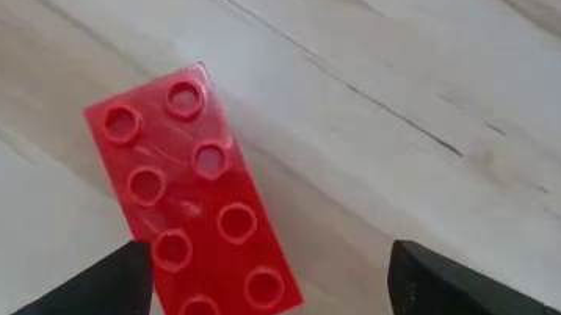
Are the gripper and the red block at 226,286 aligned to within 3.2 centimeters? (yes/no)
Yes.
